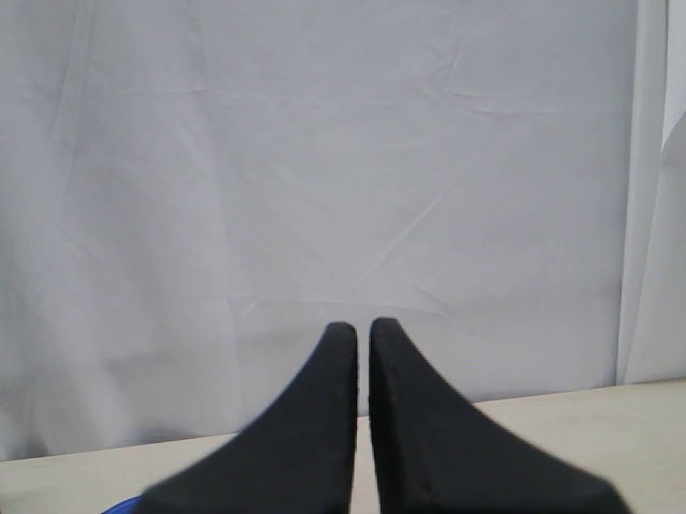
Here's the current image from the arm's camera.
estimated depth of the spot at pixel 51,303	70.1 cm
the spot at pixel 548,285 distance to camera	65.9 cm
depth order the spot at pixel 474,407 vs the spot at pixel 640,422 - farther	The spot at pixel 640,422
the spot at pixel 563,444 distance from lens	58.9 cm
estimated 3D distance, the spot at pixel 548,285 to the spot at pixel 666,169	18.3 cm
